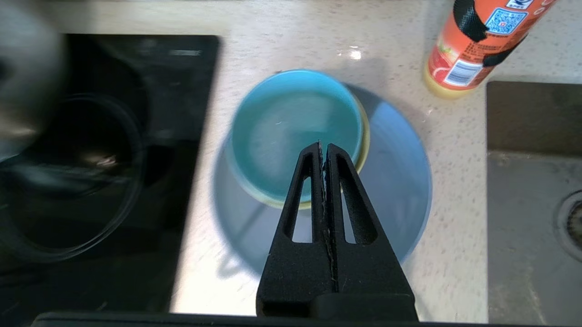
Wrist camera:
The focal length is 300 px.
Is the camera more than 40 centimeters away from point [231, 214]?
No.
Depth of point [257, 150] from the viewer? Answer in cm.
24.9 centimeters.
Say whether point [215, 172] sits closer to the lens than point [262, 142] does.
No.
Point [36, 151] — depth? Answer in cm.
33.7 centimeters.
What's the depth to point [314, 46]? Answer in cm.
33.5 centimeters.
